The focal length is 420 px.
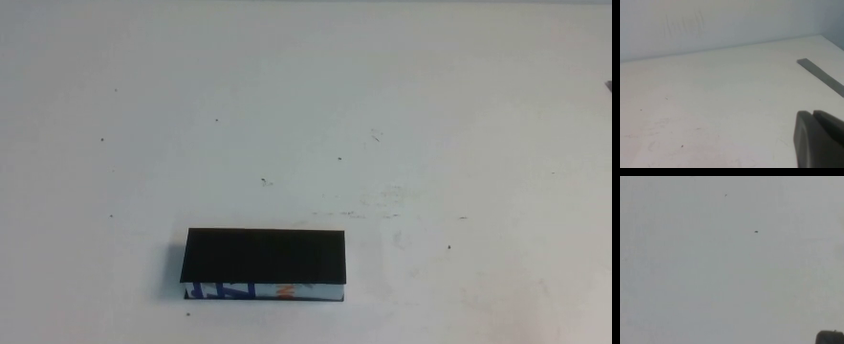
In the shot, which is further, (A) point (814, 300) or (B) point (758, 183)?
(B) point (758, 183)

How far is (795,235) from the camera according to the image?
34.8cm

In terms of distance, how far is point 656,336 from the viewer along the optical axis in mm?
268

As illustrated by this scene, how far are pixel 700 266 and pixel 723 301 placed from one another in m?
0.040

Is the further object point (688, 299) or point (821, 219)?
point (821, 219)

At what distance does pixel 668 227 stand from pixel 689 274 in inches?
2.51

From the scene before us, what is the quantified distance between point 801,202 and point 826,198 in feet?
0.075

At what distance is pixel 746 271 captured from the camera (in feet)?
1.036

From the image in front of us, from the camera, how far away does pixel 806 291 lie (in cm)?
30.0

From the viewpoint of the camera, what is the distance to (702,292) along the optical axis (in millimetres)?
298

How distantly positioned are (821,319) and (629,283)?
0.448 ft

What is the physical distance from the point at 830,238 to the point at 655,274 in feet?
0.460

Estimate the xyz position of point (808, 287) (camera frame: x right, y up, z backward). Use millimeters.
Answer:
(53, -19, -303)

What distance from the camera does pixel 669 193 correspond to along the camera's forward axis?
398mm

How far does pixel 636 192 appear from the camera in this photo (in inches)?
15.68

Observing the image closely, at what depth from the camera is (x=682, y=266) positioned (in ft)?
1.051

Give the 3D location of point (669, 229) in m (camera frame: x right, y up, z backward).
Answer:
(-0.053, 0.026, -0.355)

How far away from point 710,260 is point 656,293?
5.3cm

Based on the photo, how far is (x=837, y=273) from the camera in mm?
314

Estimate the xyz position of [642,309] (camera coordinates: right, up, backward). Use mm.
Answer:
(-62, -34, -285)

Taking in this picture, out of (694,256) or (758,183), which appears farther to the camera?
(758,183)
